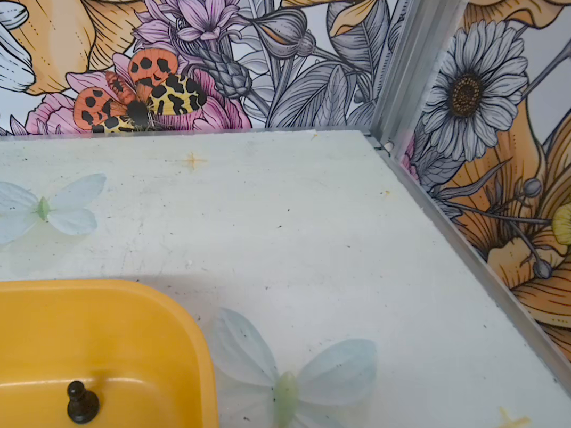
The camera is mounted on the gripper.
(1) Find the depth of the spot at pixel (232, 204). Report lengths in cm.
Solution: approximately 32.0 centimetres
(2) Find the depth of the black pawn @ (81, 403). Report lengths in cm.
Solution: approximately 15.8 centimetres
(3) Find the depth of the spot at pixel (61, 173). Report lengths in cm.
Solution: approximately 31.3 centimetres
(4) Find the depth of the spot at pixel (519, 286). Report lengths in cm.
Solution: approximately 35.9 centimetres
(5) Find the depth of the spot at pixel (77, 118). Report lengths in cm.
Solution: approximately 39.6 centimetres
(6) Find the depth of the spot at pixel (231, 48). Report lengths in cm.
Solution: approximately 40.7 centimetres
